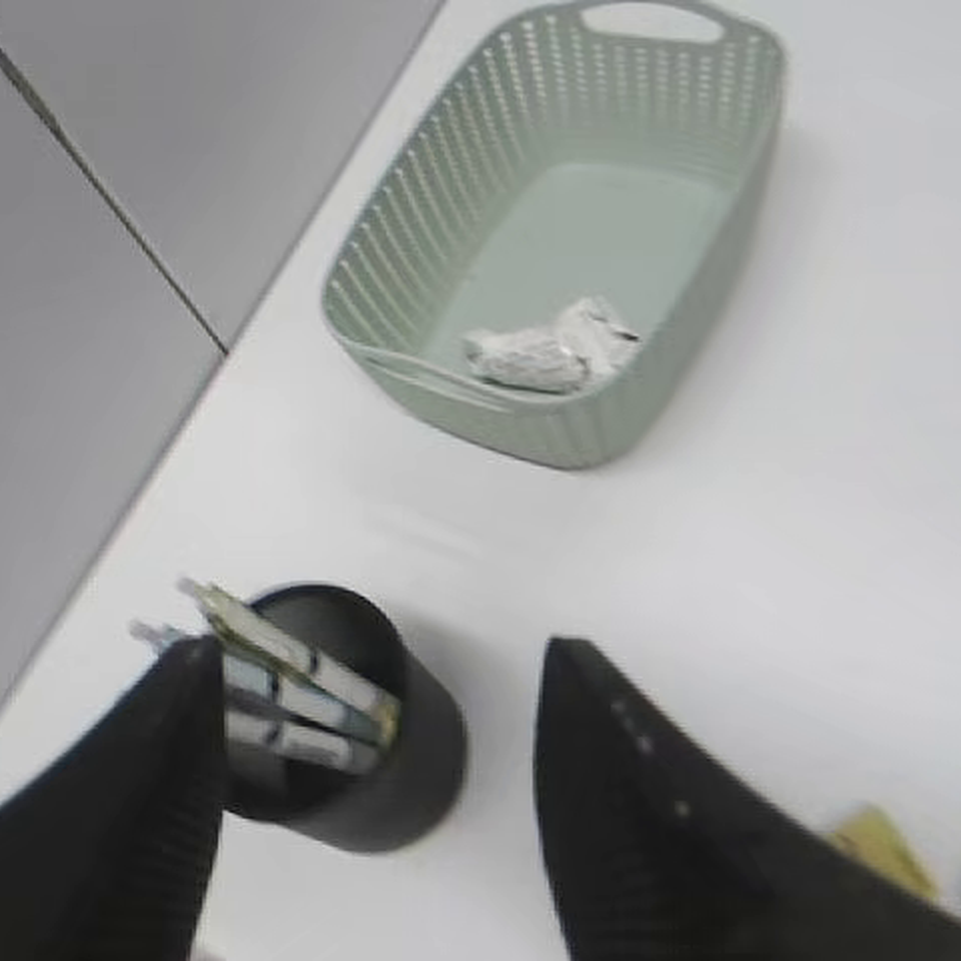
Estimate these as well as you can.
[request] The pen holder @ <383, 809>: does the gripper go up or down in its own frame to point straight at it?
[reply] down
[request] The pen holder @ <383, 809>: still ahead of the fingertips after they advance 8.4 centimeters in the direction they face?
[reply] yes
